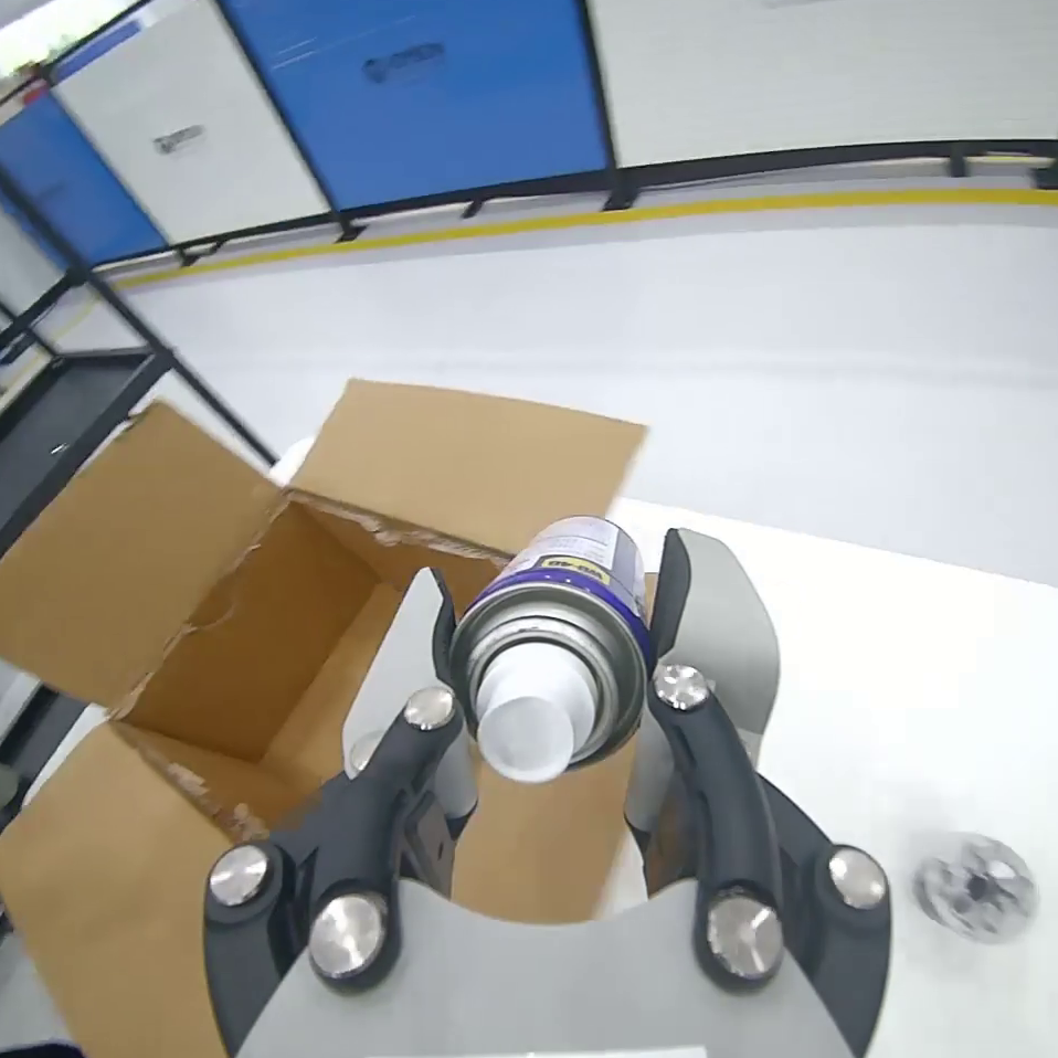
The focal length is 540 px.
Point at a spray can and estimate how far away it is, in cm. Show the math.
Pixel: (572, 600)
Edges: (450, 660), (649, 641)
Apparent size = sqrt((649 - 450)**2 + (660 - 641)**2) = 200 px
Real size ~ 3.8 cm
Depth = focal length * real size / apparent size = 540 * 3.8 / 200 = 10.3 cm
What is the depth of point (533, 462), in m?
0.387
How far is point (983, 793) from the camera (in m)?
0.355
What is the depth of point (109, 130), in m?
2.287
